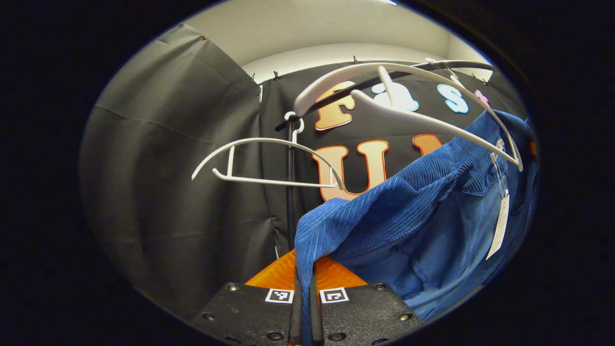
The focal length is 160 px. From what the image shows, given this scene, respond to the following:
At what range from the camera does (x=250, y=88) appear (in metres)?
0.789

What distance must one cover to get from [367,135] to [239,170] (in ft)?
1.930

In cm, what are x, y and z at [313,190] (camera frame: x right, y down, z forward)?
(3.2, 7.2, 65.8)

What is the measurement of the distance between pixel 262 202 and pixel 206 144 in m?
0.415

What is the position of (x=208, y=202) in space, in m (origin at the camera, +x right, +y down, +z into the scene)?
(-0.362, 0.110, 0.478)

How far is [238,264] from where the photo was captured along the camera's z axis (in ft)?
1.692

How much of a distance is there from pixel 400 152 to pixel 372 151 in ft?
0.392

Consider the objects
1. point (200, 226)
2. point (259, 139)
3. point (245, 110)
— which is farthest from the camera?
point (245, 110)

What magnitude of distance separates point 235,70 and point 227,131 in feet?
1.567

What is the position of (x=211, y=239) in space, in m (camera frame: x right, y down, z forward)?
(-0.351, 0.265, 0.443)

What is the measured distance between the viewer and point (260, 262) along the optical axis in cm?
61.3

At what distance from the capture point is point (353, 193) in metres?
0.571

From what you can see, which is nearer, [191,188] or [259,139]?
[259,139]

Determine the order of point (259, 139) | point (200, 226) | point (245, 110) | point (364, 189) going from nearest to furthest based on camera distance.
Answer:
point (259, 139), point (200, 226), point (364, 189), point (245, 110)

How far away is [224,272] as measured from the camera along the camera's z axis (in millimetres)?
432

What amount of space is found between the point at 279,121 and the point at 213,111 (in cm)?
36.6

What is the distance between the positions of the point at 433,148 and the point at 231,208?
0.881 meters

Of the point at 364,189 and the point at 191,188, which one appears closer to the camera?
the point at 191,188

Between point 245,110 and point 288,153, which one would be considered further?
point 245,110

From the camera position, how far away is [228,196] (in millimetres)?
576

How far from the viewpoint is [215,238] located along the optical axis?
0.460 metres

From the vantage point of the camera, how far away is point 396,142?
532 mm

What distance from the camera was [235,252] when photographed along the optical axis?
52.4cm
